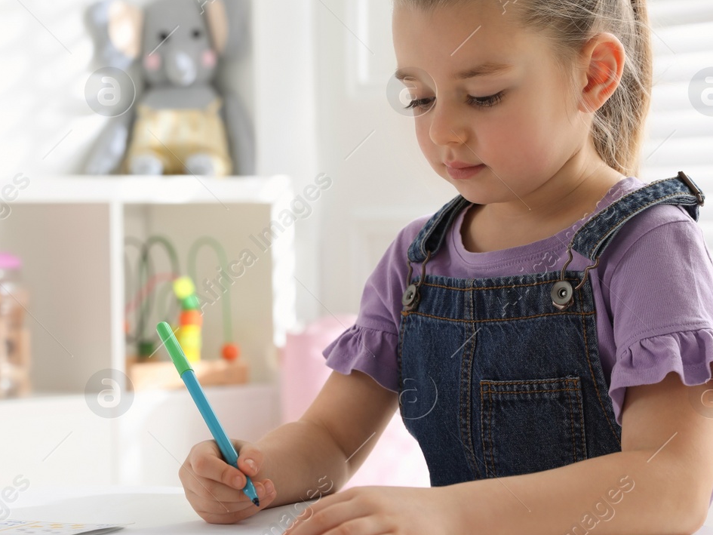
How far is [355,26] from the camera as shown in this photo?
7.83 feet

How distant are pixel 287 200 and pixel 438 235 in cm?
131

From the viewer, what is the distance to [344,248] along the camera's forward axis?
7.89 ft

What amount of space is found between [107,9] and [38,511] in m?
1.75

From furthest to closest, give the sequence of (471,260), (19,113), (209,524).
1. (19,113)
2. (471,260)
3. (209,524)

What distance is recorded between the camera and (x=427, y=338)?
3.25ft

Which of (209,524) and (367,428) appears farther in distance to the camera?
(367,428)

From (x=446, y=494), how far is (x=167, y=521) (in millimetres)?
224

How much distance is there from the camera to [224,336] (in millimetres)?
2475

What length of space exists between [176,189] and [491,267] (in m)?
1.30

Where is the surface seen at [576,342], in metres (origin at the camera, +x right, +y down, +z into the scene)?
(0.17, 0.06, 0.90)

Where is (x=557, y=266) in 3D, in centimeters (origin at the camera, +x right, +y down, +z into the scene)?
(16, 0, 94)

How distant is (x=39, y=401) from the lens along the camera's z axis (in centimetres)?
202

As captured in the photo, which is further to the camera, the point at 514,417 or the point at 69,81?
the point at 69,81

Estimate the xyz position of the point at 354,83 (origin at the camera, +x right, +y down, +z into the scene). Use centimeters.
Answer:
(0, -39, 240)

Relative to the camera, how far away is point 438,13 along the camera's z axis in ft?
2.96

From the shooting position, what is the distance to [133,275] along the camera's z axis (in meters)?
2.48

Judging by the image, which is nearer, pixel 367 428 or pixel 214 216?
pixel 367 428

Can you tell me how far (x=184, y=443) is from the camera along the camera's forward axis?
2.20 meters

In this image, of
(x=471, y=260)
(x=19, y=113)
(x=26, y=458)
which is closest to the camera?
(x=471, y=260)

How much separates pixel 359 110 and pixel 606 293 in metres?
1.56

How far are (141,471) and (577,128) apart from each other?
141 cm

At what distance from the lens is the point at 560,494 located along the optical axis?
2.44 ft
